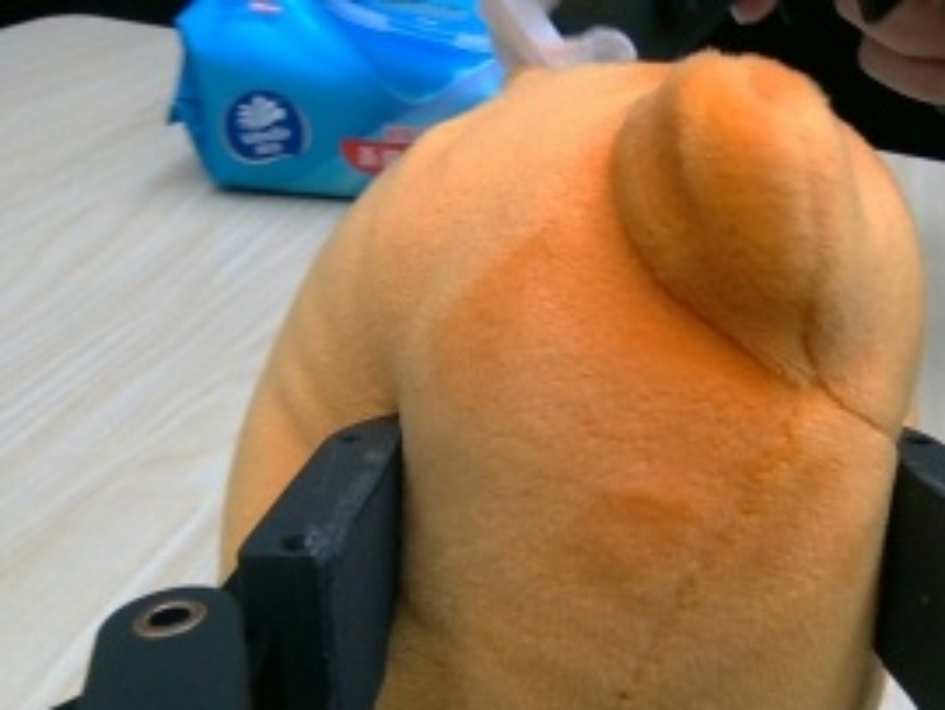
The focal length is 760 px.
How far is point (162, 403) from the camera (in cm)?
22.6
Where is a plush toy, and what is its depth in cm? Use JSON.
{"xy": [610, 288], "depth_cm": 7.5}
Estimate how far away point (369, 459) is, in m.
0.082
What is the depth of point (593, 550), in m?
0.074
